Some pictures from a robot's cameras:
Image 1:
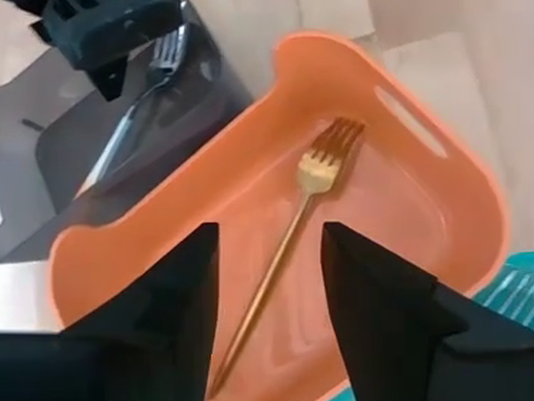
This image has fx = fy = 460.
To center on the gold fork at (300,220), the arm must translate right.
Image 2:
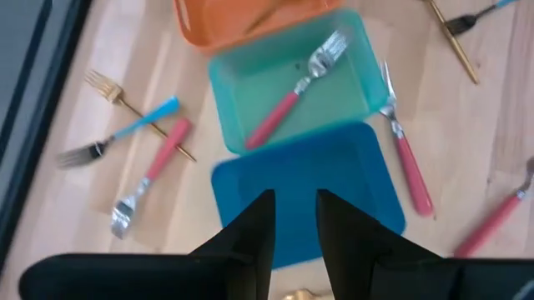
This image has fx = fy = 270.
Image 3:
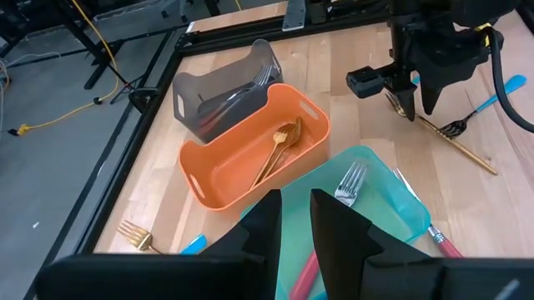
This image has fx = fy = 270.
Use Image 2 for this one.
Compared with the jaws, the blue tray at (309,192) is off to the right.
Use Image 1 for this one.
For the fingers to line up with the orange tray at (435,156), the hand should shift 8.7 cm to the right.
